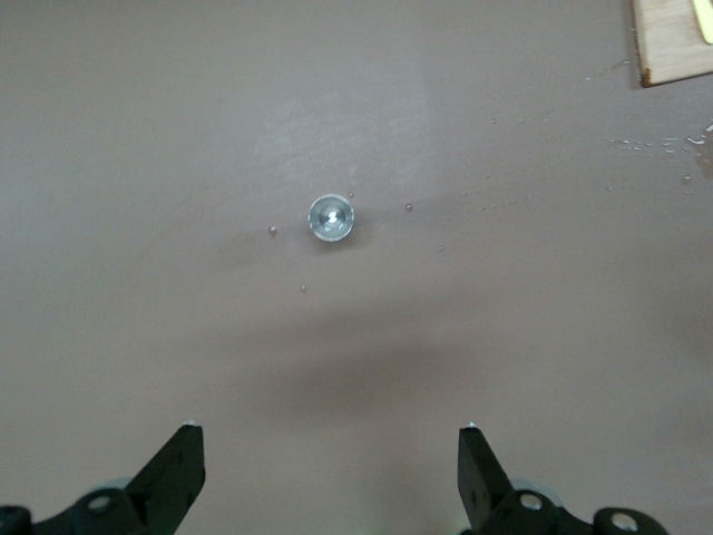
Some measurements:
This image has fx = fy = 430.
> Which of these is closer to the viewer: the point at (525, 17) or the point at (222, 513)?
point at (525, 17)
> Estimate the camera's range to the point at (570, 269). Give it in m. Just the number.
0.591
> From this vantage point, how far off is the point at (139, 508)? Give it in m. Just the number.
0.110
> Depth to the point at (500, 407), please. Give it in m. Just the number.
0.617
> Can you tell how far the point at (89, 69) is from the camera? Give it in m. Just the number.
0.532
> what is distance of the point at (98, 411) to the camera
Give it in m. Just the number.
0.595
